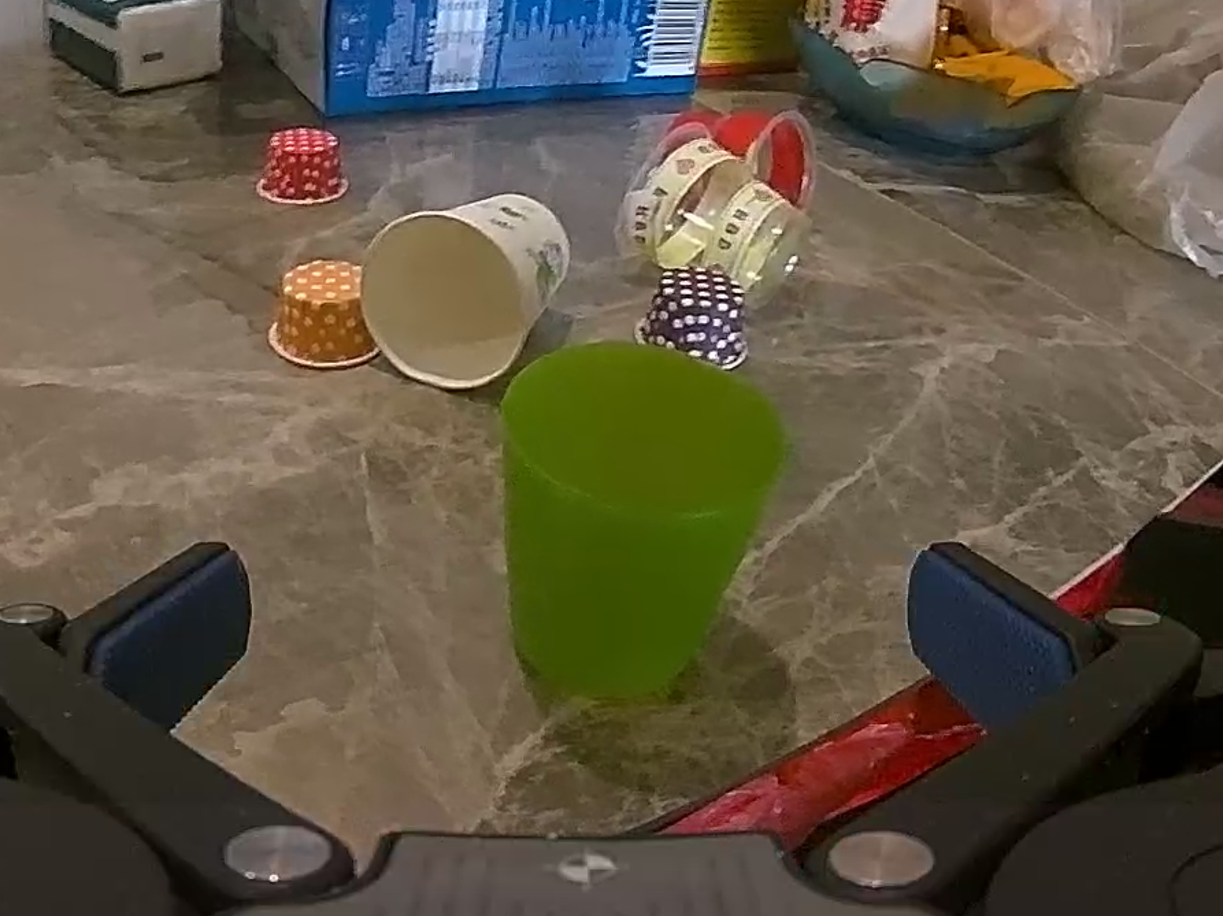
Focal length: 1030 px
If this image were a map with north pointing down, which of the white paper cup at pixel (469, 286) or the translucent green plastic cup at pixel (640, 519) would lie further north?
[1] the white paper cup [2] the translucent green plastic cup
2
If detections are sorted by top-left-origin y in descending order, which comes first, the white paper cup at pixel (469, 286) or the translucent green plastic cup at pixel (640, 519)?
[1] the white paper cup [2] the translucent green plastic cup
2
